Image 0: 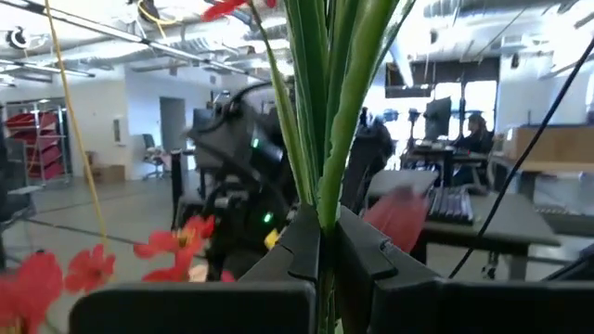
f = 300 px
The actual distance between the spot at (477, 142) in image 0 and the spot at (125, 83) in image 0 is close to 514 cm.
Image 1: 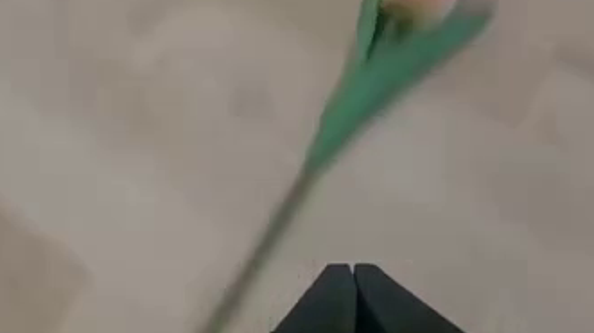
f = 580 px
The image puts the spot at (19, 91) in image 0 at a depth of 421 cm.
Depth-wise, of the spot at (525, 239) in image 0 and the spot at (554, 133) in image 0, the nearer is the spot at (525, 239) in image 0.
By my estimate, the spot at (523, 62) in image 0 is 420 cm from the camera.
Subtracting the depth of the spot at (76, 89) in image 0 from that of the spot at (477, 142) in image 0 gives -172 cm.
